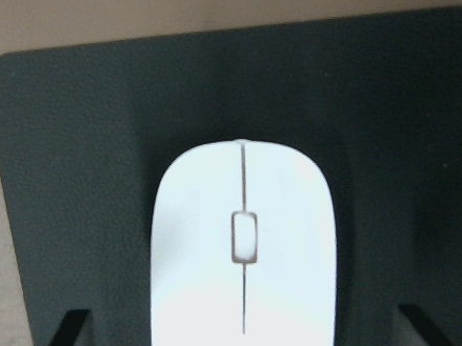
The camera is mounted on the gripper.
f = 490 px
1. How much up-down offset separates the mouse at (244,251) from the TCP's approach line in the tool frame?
Up by 1.0 inches
